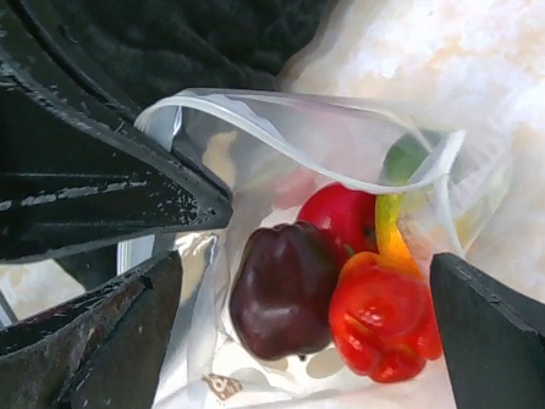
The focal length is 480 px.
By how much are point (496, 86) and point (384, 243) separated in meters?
0.202

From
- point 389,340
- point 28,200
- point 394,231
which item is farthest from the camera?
point 394,231

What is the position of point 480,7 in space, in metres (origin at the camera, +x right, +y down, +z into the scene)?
(0.188, -0.178, 0.412)

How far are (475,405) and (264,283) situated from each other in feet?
0.612

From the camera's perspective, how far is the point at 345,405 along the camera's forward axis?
1.219 ft

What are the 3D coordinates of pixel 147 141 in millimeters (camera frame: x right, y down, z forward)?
(-40, -21, 159)

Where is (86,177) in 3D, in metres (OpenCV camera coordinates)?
(-0.059, -0.009, 0.159)

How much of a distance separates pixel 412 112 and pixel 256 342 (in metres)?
0.246

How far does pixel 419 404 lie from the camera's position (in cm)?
34.7

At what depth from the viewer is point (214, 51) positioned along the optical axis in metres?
0.397

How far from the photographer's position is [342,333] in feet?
0.797

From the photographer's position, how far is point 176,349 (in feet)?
1.483

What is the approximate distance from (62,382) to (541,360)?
0.261ft

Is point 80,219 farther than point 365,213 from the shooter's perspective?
No

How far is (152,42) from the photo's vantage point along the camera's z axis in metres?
0.379

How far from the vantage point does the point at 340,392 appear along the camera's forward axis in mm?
376

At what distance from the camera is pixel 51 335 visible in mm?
86

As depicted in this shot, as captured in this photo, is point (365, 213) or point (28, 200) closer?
point (28, 200)

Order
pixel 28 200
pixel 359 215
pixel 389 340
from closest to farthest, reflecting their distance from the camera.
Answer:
pixel 28 200 → pixel 389 340 → pixel 359 215

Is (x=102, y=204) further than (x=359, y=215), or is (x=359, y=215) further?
(x=359, y=215)

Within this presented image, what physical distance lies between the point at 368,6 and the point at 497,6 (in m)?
0.124

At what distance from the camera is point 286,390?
1.299ft

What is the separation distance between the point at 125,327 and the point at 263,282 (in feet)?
0.595
